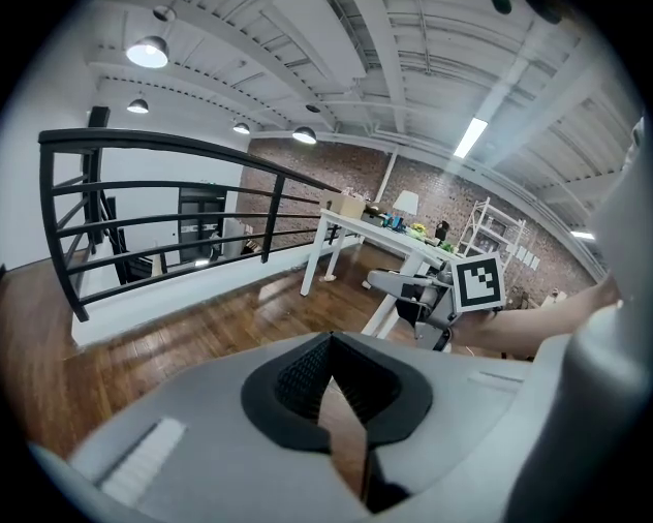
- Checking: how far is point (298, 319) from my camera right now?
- 42.7 in
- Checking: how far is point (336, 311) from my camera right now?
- 50.8 in
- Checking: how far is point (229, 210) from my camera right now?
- 229.8 in
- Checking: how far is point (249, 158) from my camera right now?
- 32.5 in
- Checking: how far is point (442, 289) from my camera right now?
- 6.7 in
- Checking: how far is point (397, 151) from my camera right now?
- 120.4 in
